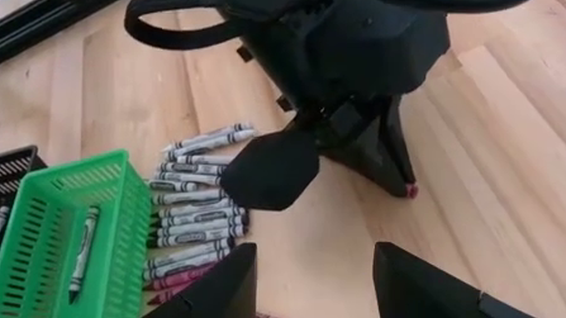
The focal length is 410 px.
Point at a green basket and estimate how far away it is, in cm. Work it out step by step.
Position in the image: (32, 314)
Endpoints: (3, 241), (144, 255)
Size in pixels = sqrt((144 - 3)**2 + (255 - 241)**2) = 142 px
Actual size ~ 11.6 cm
Depth = focal length * actual size / size in pixels = 410 * 11.6 / 142 = 33.5 cm
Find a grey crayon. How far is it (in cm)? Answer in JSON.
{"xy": [237, 127], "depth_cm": 36.7}
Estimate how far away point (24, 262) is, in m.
0.345
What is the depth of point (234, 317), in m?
0.075
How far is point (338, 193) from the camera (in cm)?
31.5
